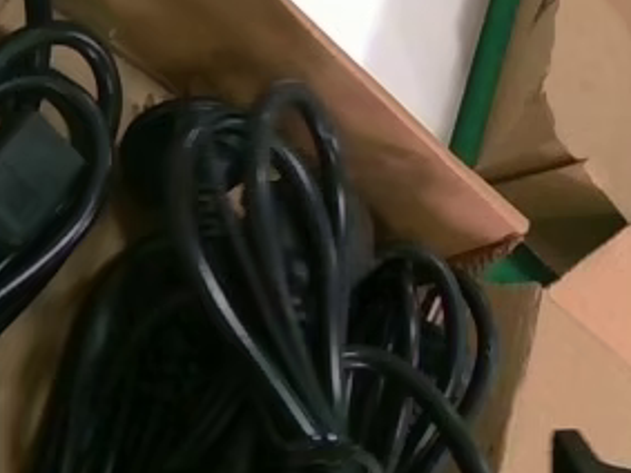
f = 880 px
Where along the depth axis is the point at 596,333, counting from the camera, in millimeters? 328
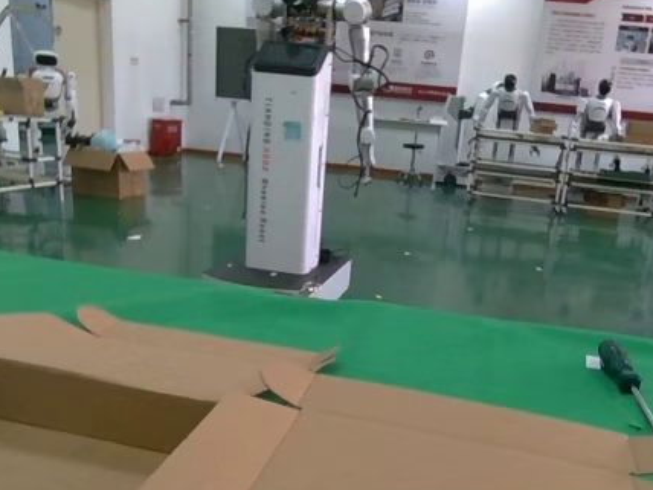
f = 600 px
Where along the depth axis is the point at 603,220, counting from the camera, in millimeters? 5453
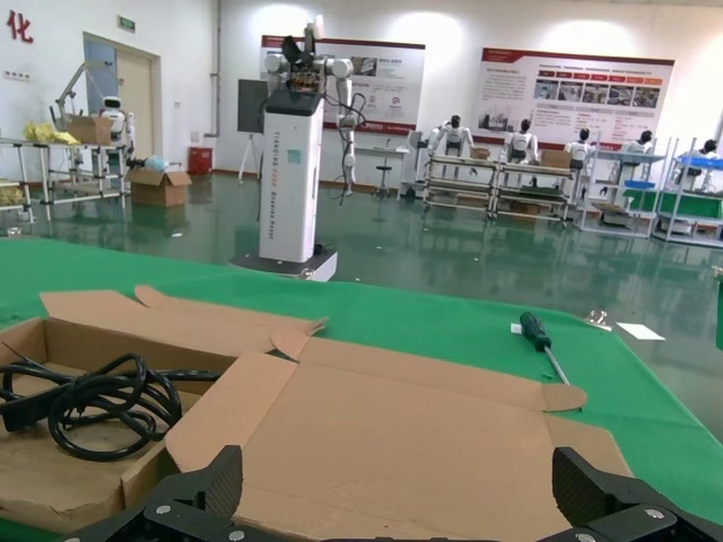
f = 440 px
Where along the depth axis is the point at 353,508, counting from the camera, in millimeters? 292
